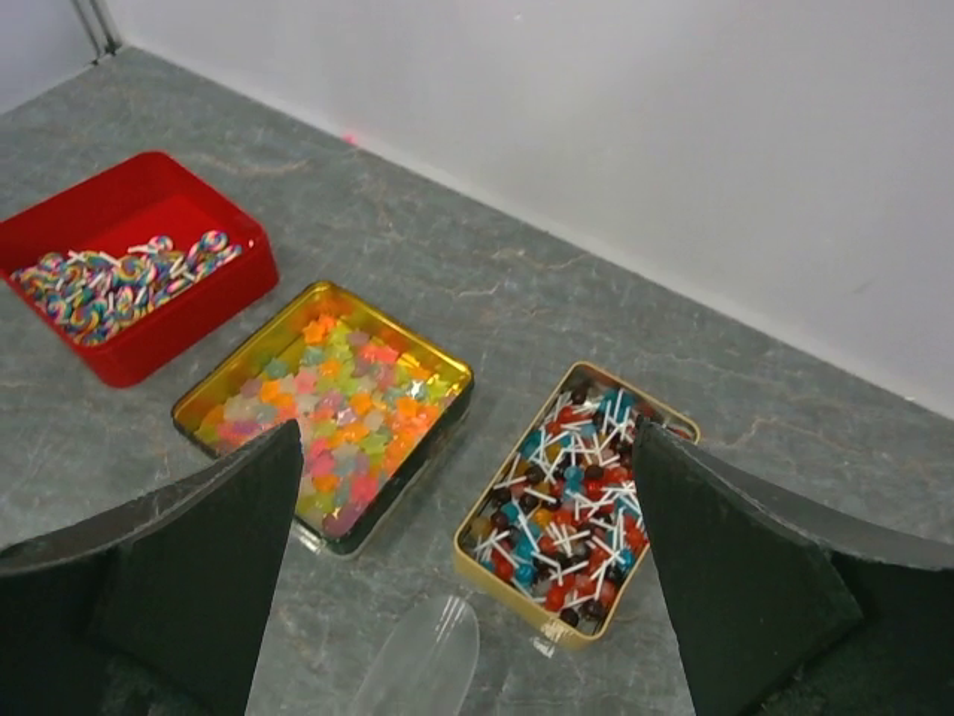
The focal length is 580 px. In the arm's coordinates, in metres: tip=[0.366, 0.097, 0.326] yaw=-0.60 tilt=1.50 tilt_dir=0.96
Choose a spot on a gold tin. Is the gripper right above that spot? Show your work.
Gold tin: at (468, 567)
Where the gripper would land: (431, 657)
Error right in the picture ≈ 0.023 m
Error up in the picture ≈ 0.051 m
Picture right, in the arm's axes = (cos(yaw), sin(yaw)) = (cos(-0.60), sin(-0.60)) = (0.825, -0.565)
Picture up, in the arm's axes = (-sin(yaw), cos(yaw)) = (0.565, 0.825)
Move = error right × picture right + error up × picture up = 0.023 × (0.825, -0.565) + 0.051 × (0.565, 0.825) = (0.048, 0.029) m
New position = tip + move = (0.366, 0.097) + (0.048, 0.029) = (0.414, 0.126) m
Length of the move = √(0.048² + 0.029²) = 0.056 m
Lined up (within 0.02 m)? 0.056 ≥ 0.02, so no
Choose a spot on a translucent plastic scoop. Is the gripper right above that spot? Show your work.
Translucent plastic scoop: at (422, 670)
Where the gripper would land: (431, 657)
Error right in the picture ≈ -0.006 m
Error up in the picture ≈ -0.008 m
Picture right, in the arm's axes = (cos(yaw), sin(yaw)) = (cos(-0.60), sin(-0.60)) = (0.825, -0.565)
Picture up, in the arm's axes = (-sin(yaw), cos(yaw)) = (0.565, 0.825)
Move = error right × picture right + error up × picture up = -0.006 × (0.825, -0.565) + (-0.008) × (0.565, 0.825) = (-0.009, -0.003) m
New position = tip + move = (0.366, 0.097) + (-0.009, -0.003) = (0.357, 0.094) m
Length of the move = √((-0.009)² + (-0.003)²) = 0.009 m
Lined up (within 0.02 m)? 0.009 < 0.02, so yes
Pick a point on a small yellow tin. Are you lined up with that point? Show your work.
Small yellow tin: at (376, 396)
Where the gripper would land: (431, 657)
Error right in the picture ≈ -0.053 m
Error up in the picture ≈ 0.198 m
Picture right, in the arm's axes = (cos(yaw), sin(yaw)) = (cos(-0.60), sin(-0.60)) = (0.825, -0.565)
Picture up, in the arm's axes = (-sin(yaw), cos(yaw)) = (0.565, 0.825)
Move = error right × picture right + error up × picture up = -0.053 × (0.825, -0.565) + 0.198 × (0.565, 0.825) = (0.068, 0.193) m
New position = tip + move = (0.366, 0.097) + (0.068, 0.193) = (0.434, 0.290) m
Length of the move = √(0.068² + 0.193²) = 0.205 m
Lined up (within 0.02 m)? 0.205 ≥ 0.02, so no
